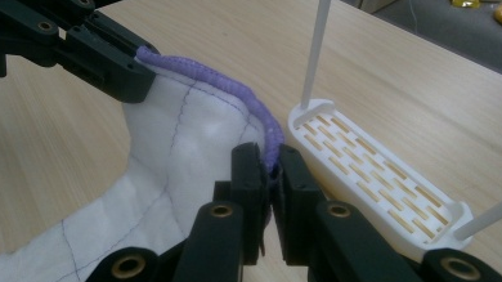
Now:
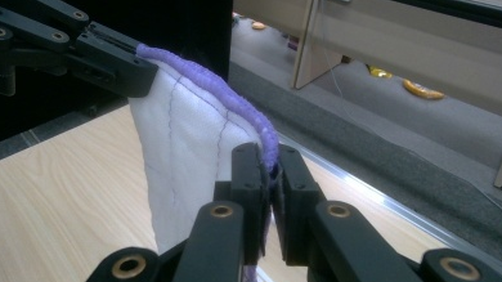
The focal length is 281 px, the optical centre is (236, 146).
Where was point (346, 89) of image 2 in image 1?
[419, 21]
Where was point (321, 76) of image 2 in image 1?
[388, 6]
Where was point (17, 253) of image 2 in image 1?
[68, 110]
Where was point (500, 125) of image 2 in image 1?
out of view
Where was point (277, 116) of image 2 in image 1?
hidden
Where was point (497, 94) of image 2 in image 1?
out of view
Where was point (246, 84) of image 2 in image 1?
hidden
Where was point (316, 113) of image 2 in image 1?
hidden
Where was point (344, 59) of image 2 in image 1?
out of view
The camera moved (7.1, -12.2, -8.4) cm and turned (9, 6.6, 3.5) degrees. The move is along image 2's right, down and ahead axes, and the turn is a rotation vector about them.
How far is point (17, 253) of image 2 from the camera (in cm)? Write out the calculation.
In image 1: (68, 110)
Lens distortion: small
Corrected for the turn = (68, 110) rotated by (-9, -6.6, -3.5) degrees = (21, 165)
Shift in y = 165 - 253 = -88 px
Pixels from centre = 165 - 146 = 19 px
Depth = (focal length * move down - pixels from centre * move ahead) / shift = (281 * (-12.2) - 19 * (-8.4)) / (-88) = (-3428.2 - (-159.6)) / (-88) = -3268.6 / (-88) = 37.1 cm
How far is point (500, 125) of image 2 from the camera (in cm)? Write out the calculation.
In image 1: out of view, so can't triangulate
Depth by eye ≈ 161.9 cm
